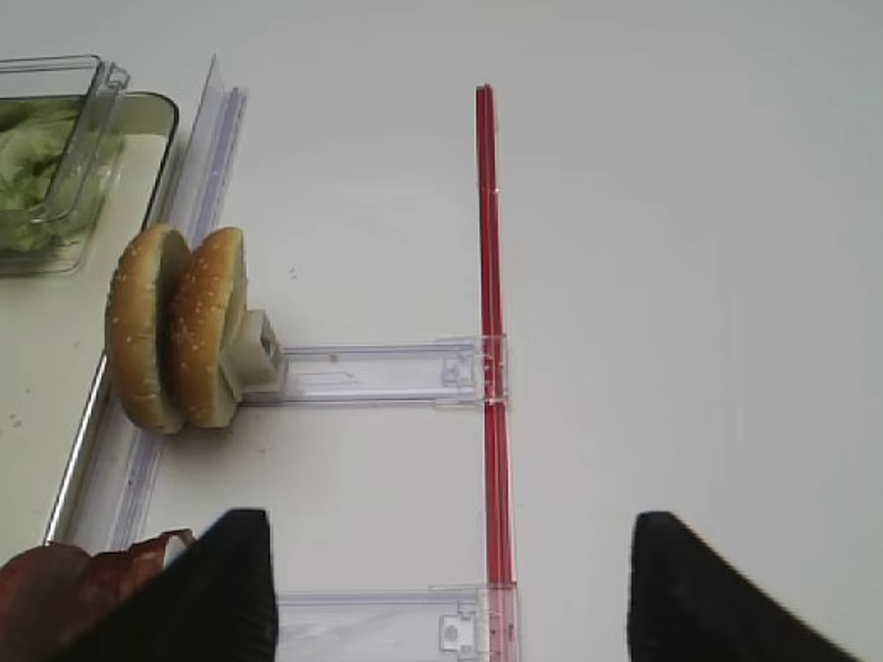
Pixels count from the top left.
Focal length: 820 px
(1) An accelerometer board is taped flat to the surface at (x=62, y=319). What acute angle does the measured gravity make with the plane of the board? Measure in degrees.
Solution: 89 deg.
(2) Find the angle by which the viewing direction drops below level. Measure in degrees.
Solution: 53 deg.
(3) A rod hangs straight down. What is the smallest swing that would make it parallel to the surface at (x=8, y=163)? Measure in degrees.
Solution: 75 deg.
